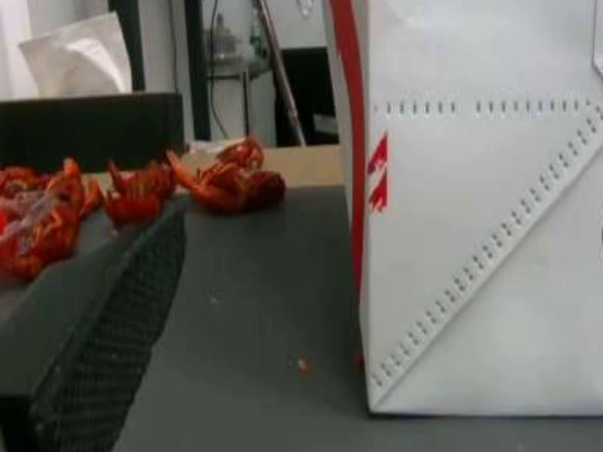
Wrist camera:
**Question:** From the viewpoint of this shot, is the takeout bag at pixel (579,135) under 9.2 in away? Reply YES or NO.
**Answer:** YES.

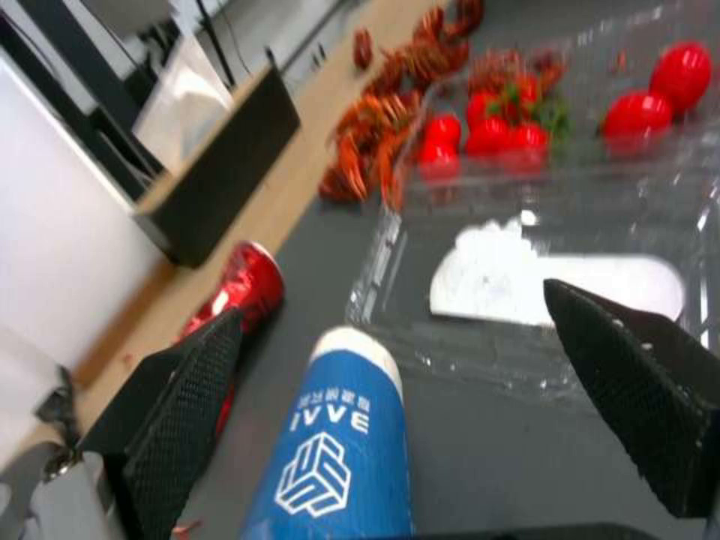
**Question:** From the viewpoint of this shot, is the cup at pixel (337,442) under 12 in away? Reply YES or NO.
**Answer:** YES.

